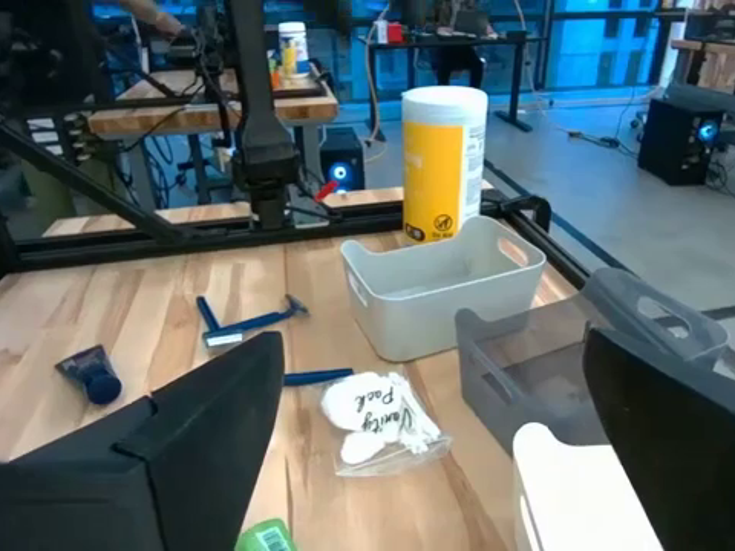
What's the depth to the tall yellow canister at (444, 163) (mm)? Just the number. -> 614
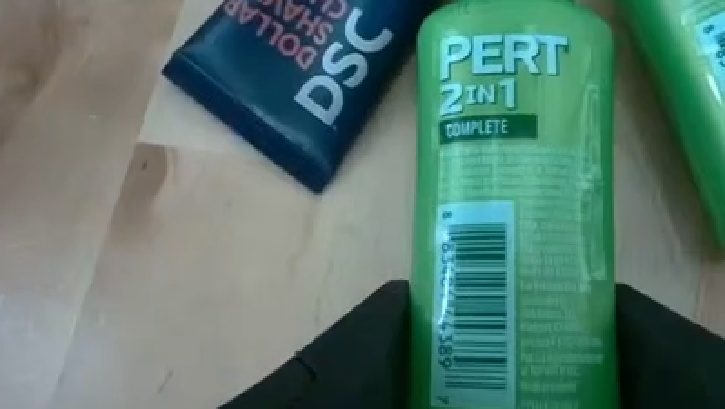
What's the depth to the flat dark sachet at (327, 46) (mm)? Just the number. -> 122
